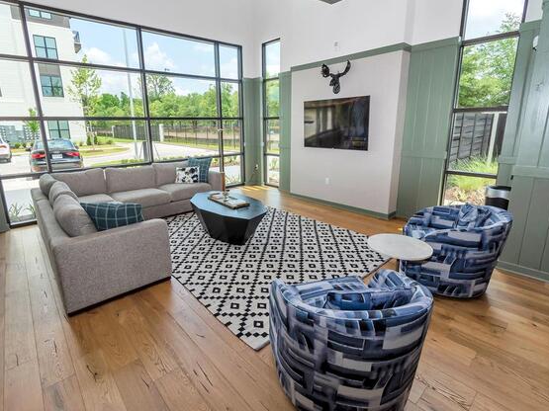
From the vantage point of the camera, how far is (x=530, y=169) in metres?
3.02

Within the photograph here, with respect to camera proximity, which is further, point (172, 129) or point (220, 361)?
point (172, 129)

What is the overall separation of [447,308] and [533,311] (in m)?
0.70

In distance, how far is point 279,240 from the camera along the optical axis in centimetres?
399

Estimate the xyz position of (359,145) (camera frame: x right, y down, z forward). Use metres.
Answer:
(1.40, -1.00, 5.03)

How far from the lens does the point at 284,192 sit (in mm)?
6728

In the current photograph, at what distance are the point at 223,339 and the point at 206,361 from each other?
0.76 feet

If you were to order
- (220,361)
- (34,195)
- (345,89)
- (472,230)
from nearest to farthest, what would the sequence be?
(220,361)
(472,230)
(34,195)
(345,89)

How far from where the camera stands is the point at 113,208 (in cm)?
258

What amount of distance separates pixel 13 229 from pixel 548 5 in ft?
22.6

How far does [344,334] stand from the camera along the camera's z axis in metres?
1.31

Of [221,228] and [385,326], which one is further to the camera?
[221,228]

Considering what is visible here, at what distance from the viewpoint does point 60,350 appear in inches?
80.0

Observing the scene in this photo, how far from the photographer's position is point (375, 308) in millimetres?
1536

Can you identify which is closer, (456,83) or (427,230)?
(427,230)

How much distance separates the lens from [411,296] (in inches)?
60.6

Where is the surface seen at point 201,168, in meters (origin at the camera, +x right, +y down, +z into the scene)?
(-1.37, -0.69, 5.47)

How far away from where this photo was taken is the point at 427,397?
179 cm

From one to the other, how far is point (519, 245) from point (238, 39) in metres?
6.22

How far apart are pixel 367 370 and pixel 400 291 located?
43cm

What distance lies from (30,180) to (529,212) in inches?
260

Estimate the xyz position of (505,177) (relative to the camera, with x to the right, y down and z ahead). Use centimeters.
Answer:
(287, -35, 386)

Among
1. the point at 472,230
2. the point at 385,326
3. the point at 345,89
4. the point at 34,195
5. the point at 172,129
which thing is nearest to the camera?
the point at 385,326
